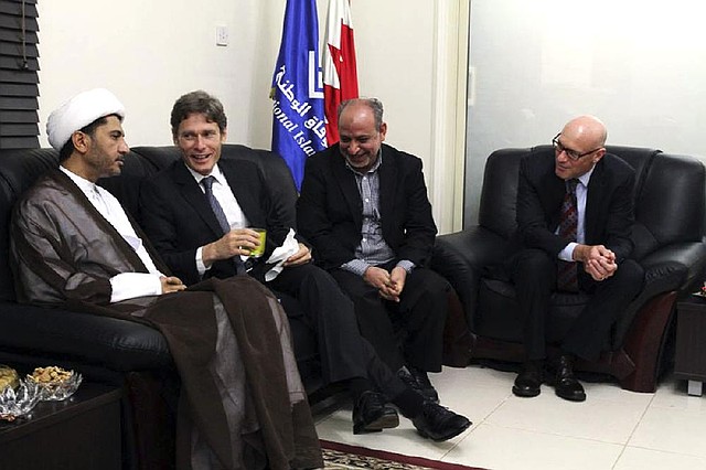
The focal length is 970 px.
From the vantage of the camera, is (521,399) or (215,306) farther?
(521,399)

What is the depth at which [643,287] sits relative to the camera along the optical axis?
3.98m

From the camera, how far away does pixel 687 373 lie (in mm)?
3990

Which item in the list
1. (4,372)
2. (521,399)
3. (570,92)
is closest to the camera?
(4,372)

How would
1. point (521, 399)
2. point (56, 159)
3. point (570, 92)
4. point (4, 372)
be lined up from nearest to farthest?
point (4, 372) → point (56, 159) → point (521, 399) → point (570, 92)

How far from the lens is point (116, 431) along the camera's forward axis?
2684 mm

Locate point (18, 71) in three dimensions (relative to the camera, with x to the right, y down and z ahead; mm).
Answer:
(-1199, -587, 3463)

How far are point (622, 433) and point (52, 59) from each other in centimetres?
259

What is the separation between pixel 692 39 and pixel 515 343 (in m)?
1.76

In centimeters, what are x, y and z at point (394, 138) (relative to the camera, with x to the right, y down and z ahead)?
(23, -53, 526)

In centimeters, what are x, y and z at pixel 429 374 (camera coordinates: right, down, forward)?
(34, 62, 431)

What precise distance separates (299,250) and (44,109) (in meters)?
1.15

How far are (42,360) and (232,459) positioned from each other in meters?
0.64

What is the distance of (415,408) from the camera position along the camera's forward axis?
3428mm

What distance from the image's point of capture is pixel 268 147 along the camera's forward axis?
5.25 m

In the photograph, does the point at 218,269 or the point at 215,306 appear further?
the point at 218,269

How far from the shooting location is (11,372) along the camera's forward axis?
2688 mm

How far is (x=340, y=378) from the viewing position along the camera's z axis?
133 inches

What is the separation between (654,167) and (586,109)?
607mm

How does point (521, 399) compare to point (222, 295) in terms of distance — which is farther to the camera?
point (521, 399)

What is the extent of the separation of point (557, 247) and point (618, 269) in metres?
0.27

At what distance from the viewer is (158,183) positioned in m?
3.47

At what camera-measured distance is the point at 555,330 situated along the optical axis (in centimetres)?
411
